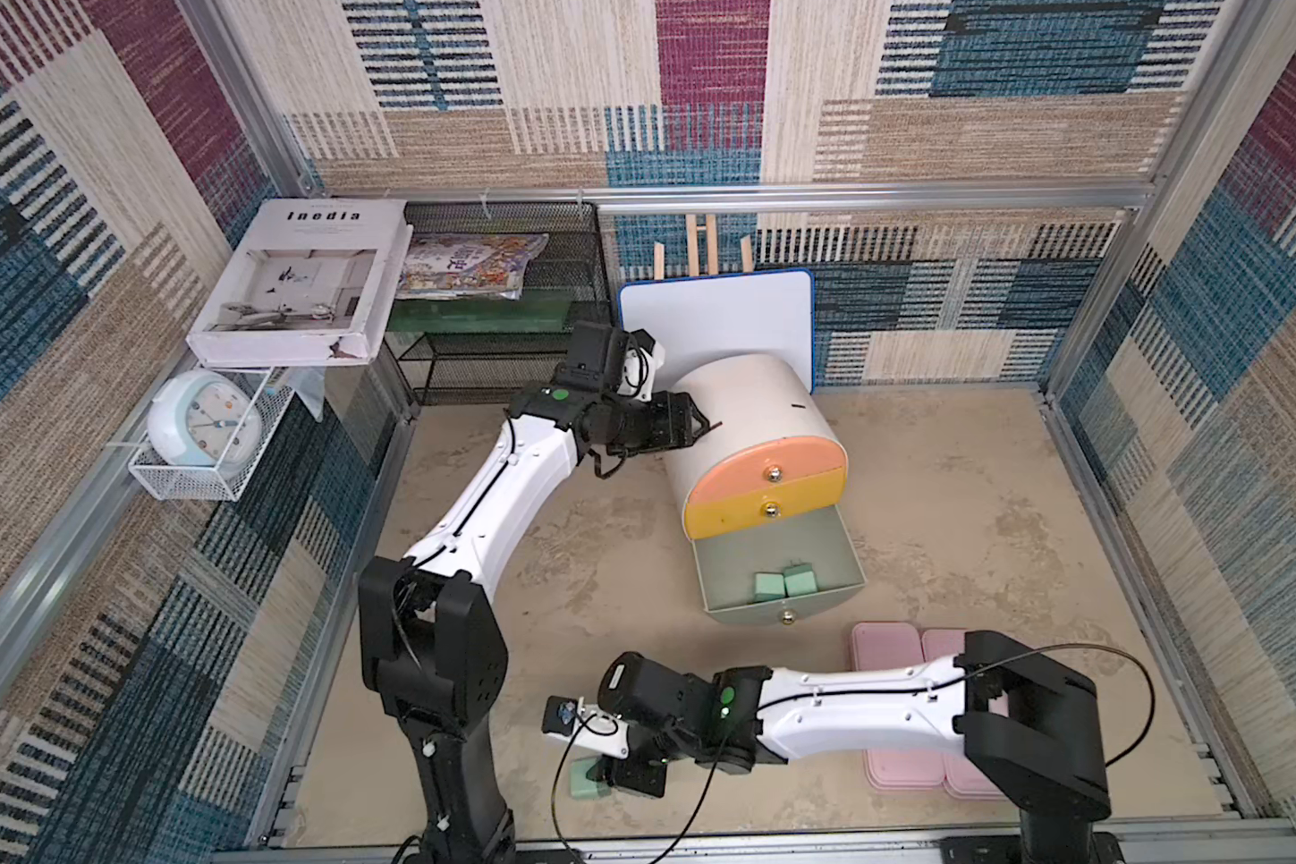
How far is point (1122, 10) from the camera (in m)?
0.80
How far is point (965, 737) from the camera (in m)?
0.45
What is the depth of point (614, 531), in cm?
105.1
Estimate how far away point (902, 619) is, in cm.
95.2
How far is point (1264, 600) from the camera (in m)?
0.81
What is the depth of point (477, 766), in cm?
59.3
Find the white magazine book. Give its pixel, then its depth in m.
(309, 282), 0.764 m
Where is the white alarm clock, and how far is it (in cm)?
(197, 417), 65.8 cm
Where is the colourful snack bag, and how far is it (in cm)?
(477, 265), 85.4 cm
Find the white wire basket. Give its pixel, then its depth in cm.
(209, 428), 66.6 cm
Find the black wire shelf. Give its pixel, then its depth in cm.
(494, 300), 83.0 cm
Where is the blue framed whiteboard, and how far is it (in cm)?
(770, 314), 106.9 cm
